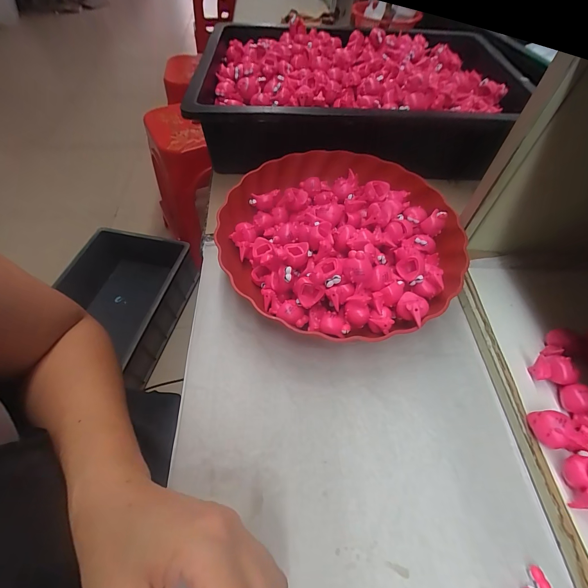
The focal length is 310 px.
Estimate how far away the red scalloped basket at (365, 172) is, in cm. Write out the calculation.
Edge pixels: (215, 245), (467, 245)
Real span ~ 26.5 cm
Span in the image = 467 - 215 = 252 px
Distance = focal length * real span / span in the image = 310 * 26.5 / 252 = 32.6 cm
